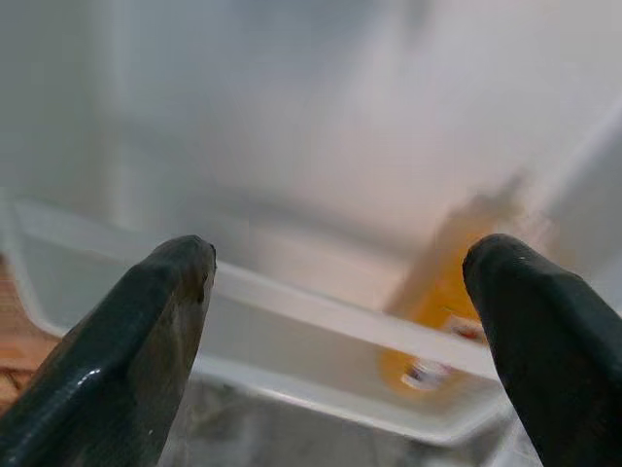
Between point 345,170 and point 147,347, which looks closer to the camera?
point 147,347

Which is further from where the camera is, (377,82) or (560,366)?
(377,82)

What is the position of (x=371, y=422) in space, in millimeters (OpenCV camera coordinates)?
(47, 150, 308)

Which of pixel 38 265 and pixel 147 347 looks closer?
pixel 147 347

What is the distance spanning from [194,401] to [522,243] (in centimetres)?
59.7

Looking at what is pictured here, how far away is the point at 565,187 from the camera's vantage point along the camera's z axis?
0.249 m

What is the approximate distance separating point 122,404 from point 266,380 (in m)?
0.257

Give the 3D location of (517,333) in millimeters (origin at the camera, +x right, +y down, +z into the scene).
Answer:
(40, 20, 76)

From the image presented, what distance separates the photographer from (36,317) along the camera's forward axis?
0.908ft

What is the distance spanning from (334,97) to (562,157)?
148 millimetres

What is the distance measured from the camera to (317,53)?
0.218 metres

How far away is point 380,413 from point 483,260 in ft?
0.833

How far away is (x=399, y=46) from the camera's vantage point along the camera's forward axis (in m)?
0.212

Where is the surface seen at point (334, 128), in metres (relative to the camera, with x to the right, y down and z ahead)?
(0.015, -0.065, 0.246)

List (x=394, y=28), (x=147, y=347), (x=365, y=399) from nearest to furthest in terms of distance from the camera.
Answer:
(x=147, y=347)
(x=394, y=28)
(x=365, y=399)

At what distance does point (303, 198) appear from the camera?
0.282 metres

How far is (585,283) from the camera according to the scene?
7.0 centimetres

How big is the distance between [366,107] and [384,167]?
4.4cm

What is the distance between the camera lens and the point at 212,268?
0.101 metres

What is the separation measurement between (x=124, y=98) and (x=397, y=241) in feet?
0.692

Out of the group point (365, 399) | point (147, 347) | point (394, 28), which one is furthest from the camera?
point (365, 399)

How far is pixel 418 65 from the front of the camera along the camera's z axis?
0.218 meters

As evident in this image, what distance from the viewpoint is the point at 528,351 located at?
0.072 m
